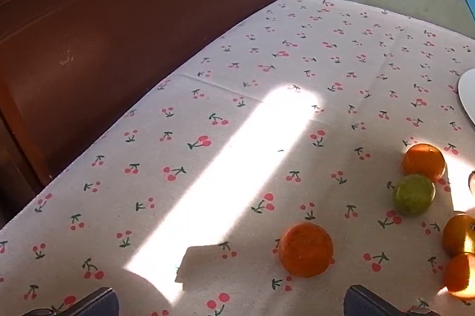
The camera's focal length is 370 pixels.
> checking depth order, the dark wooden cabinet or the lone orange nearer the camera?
The lone orange
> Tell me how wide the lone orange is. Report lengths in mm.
32 mm
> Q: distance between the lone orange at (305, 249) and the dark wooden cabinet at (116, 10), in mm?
240 mm
